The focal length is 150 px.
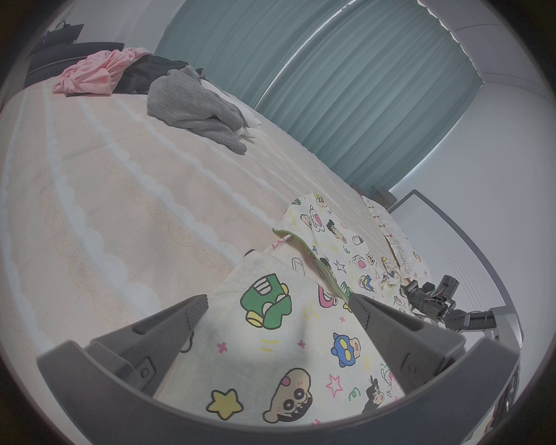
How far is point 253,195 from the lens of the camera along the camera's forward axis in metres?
0.218

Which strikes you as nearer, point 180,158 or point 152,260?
point 152,260

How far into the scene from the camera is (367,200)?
100.9cm

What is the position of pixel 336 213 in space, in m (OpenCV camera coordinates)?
(0.170, -0.025, 0.411)

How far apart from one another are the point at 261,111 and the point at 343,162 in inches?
37.05

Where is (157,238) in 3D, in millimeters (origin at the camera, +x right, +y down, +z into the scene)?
(-92, 12, 97)

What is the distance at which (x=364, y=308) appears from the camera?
7.2 centimetres

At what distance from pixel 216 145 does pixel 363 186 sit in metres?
1.670

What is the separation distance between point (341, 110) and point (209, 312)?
160.9 centimetres

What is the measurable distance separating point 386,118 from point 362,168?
0.562 metres

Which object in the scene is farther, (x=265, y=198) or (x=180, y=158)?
(x=265, y=198)

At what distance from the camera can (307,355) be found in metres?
0.104

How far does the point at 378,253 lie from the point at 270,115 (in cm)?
141.7

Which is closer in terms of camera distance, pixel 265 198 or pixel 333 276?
pixel 333 276

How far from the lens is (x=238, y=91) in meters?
1.121

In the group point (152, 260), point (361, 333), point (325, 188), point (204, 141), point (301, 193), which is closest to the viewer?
point (152, 260)

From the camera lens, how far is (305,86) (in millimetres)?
1029

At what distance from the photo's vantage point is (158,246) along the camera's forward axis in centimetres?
9.4

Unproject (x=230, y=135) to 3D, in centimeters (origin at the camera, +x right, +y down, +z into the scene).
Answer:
(-9.6, -18.3, 28.1)

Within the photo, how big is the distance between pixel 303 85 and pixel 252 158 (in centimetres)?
132.5

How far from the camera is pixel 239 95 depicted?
1143mm

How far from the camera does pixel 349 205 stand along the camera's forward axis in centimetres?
63.3

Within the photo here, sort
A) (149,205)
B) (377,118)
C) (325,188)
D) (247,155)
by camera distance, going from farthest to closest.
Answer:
(377,118) > (325,188) > (247,155) > (149,205)
